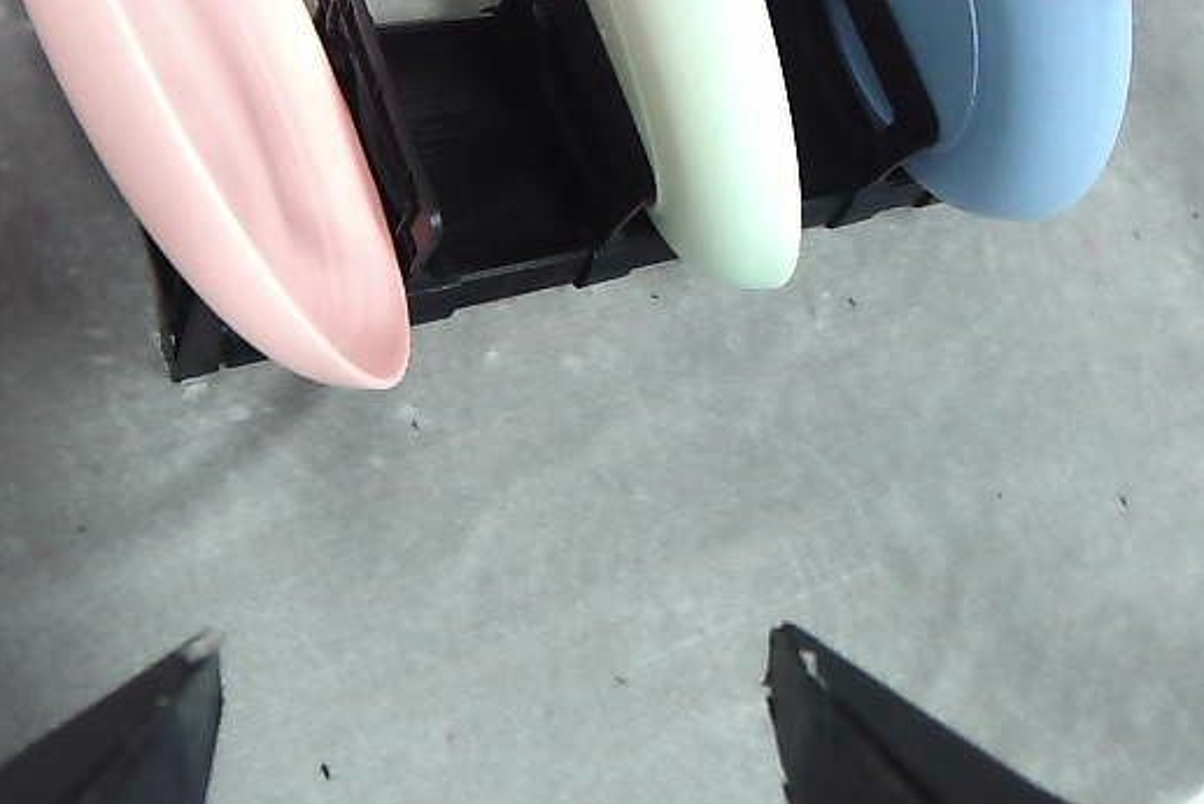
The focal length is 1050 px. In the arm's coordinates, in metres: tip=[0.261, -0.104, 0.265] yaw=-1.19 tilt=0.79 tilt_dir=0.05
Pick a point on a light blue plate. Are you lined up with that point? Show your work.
Light blue plate: at (1021, 36)
Going straight down, the gripper lands at: (266, 773)
Gap right in the picture ~ 0.213 m
Gap up in the picture ~ 0.228 m
Picture right, in the arm's axes = (cos(yaw), sin(yaw)) = (cos(-1.19), sin(-1.19)) = (0.372, -0.928)
Picture up, in the arm's axes = (-sin(yaw), cos(yaw)) = (0.928, 0.372)
Move = gap right * picture right + gap up * picture up = 0.213 * (0.372, -0.928) + 0.228 * (0.928, 0.372) = (0.291, -0.113) m
New position = tip + move = (0.261, -0.104) + (0.291, -0.113) = (0.552, -0.217) m
Distance to move = sqrt(0.291**2 + (-0.113)**2) = 0.312 m
Lined up (within 0.02 m)? 0.312 >= 0.02, so no
